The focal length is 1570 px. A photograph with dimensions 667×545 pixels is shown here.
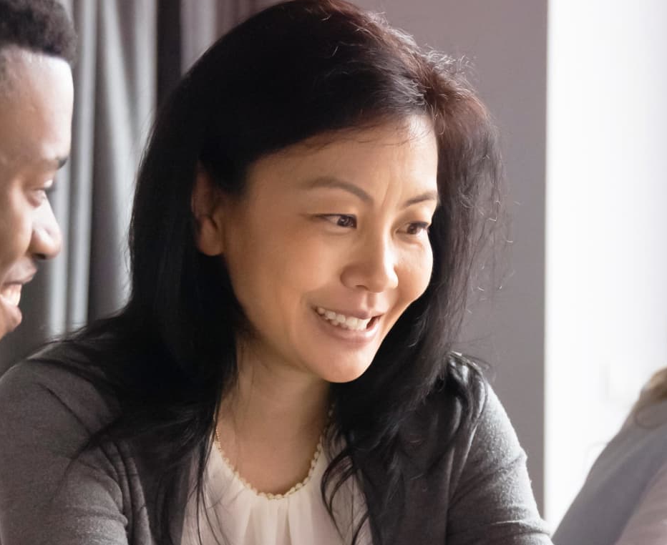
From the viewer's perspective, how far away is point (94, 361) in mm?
1622

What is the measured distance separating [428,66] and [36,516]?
607 millimetres

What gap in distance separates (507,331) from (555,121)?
412 mm

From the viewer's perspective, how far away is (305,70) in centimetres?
155

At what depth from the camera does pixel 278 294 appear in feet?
5.22

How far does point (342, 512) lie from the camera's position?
66.0 inches

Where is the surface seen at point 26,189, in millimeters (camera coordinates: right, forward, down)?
(-187, 954, -50)

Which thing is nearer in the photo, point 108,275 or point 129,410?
point 129,410

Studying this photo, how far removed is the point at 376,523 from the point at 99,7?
1596 millimetres

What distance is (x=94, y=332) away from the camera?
1686 mm

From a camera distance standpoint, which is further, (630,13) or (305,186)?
(630,13)

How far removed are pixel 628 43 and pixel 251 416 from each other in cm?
184

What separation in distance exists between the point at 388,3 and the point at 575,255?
0.64 m

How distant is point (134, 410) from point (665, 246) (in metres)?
2.10

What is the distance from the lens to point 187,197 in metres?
1.62

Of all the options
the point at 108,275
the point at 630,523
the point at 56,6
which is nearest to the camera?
the point at 56,6

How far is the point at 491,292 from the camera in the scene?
3.02 m

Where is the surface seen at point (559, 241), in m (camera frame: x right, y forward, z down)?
(0.44, 3.07, -0.06)

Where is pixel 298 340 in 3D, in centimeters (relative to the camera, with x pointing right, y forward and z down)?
(-4, 160, 7)

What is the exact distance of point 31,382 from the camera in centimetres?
156

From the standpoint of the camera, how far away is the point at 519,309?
3060 millimetres

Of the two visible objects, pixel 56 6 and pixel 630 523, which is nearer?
pixel 56 6

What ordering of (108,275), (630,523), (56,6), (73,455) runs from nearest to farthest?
(56,6), (73,455), (630,523), (108,275)
